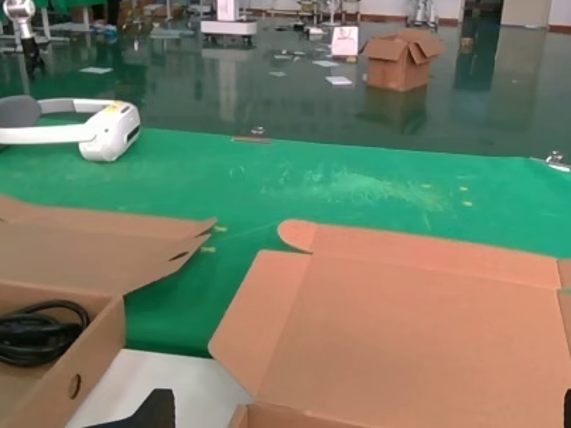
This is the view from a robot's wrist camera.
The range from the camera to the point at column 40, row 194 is 0.81 m.
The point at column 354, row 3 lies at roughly 6.29 m from the camera.
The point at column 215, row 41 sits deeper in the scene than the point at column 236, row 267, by 5.22 m.
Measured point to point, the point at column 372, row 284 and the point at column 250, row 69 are 4.46 m apart.
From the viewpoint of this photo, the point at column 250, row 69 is 4.74 m away.
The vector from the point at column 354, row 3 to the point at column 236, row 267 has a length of 6.25 m.
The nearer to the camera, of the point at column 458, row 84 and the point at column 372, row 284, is the point at column 372, row 284.
